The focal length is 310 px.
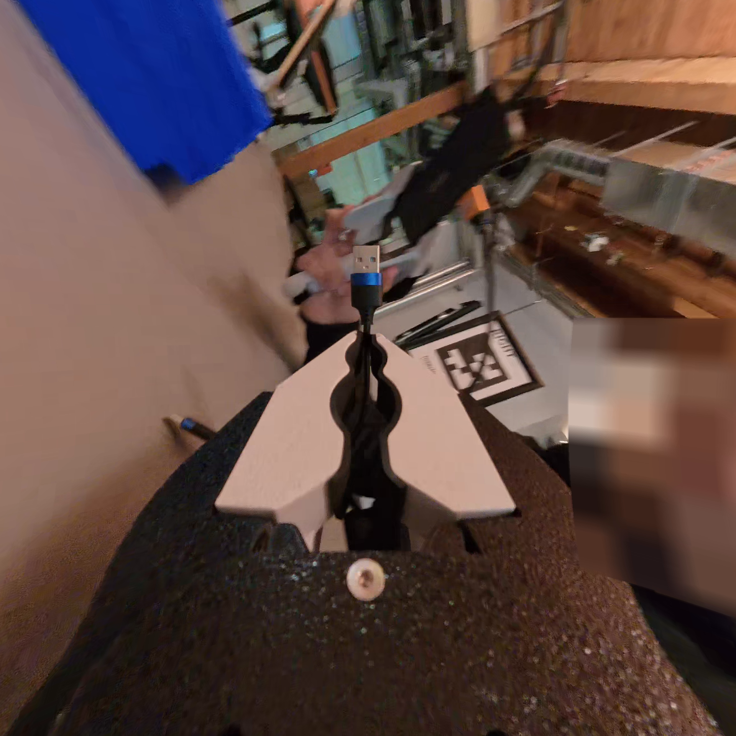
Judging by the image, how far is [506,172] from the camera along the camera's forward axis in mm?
3580

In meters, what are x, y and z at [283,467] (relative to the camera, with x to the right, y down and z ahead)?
(-0.020, 0.024, 0.073)

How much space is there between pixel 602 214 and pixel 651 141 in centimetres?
96.2

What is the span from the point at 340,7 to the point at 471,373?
252.5 centimetres

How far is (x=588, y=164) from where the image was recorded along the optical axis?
2.148m

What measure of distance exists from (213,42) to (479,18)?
149.56 inches

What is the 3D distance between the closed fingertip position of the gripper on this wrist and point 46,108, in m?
0.220

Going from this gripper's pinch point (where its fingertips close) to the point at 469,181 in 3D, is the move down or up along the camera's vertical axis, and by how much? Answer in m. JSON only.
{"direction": "up", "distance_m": 0.111}

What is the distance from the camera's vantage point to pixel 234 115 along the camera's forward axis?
0.720 feet

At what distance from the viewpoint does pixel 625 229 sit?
100.00 inches

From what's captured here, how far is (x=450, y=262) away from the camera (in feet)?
14.635

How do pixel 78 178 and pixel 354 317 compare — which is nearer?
pixel 78 178

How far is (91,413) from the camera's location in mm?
126

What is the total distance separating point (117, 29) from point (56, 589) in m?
0.296

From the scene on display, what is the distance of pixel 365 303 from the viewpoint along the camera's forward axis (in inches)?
5.55

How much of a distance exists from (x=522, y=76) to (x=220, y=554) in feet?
14.214

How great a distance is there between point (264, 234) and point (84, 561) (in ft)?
1.966

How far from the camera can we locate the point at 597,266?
3217mm

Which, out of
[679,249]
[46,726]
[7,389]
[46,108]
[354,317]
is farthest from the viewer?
[679,249]

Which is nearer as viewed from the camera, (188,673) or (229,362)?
(188,673)

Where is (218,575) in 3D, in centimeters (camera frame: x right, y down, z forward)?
(-2.5, 3.4, 5.1)

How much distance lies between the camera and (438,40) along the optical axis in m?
3.579

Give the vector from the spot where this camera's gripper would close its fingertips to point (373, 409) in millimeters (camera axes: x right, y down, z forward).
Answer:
(7, 75, 295)

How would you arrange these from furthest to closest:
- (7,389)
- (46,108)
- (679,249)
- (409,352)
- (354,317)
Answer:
(679,249) → (409,352) → (354,317) → (46,108) → (7,389)

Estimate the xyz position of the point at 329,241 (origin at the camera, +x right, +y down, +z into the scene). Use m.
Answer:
(-0.039, -0.128, 0.312)

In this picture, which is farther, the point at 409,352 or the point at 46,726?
the point at 409,352

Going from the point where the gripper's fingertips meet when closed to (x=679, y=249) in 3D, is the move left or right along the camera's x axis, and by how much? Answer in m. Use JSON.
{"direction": "right", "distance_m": 2.509}
